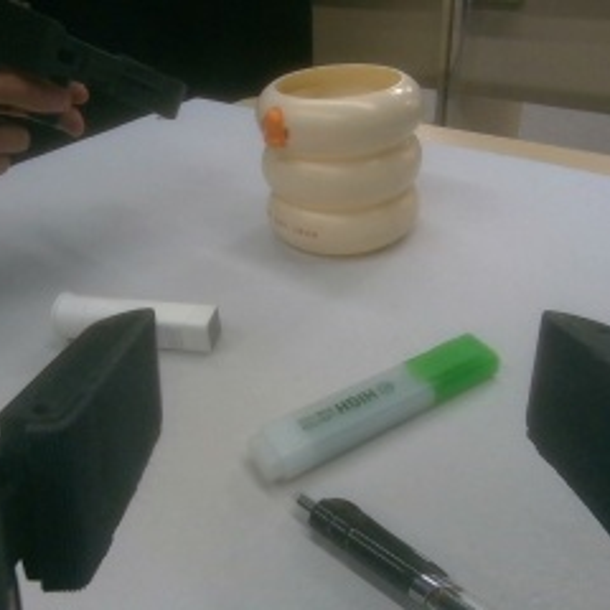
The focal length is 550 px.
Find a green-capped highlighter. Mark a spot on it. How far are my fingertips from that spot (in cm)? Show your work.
Where the fingertips would meet: pixel (337, 337), depth ≈ 11.2 cm
Green-capped highlighter: pixel (372, 405), depth ≈ 23.4 cm
Ahead = object depth - fingertip depth = 23.4 - 11.2 = 12.2 cm
Right of the fingertips ≈ 2.4 cm
Down from the fingertips ≈ 3.6 cm
Straight-line distance = √(ahead² + right² + down²) = √(12.2² + 2.4² + 3.6²) = 12.9 cm
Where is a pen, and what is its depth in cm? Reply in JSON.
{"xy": [377, 555], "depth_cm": 18.6}
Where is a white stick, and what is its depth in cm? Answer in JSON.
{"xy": [186, 326], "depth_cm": 28.6}
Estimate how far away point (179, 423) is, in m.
0.253
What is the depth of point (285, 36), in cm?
136.0
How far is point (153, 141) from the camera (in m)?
0.568
